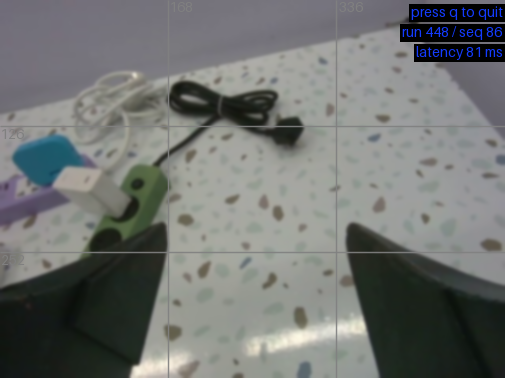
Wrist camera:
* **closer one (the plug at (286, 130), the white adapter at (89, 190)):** the white adapter
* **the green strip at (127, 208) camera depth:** 36.1 cm
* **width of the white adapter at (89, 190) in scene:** 7.7 cm
